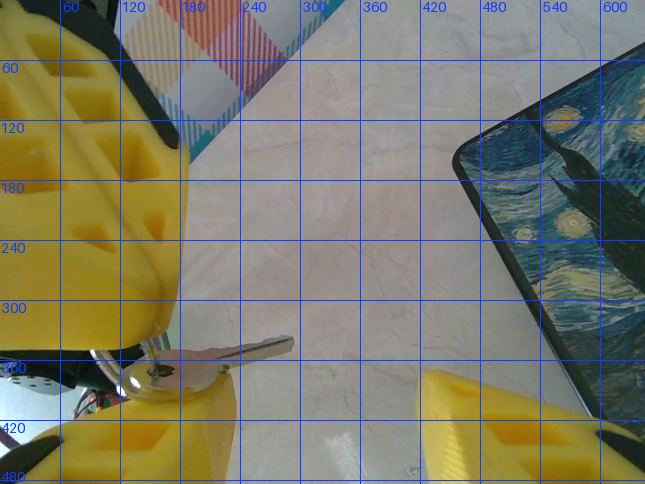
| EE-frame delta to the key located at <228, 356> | 0.022 m left / 0.009 m up / 0.002 m forward |
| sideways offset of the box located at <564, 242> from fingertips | 0.113 m right |
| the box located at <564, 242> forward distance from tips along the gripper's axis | 0.097 m |
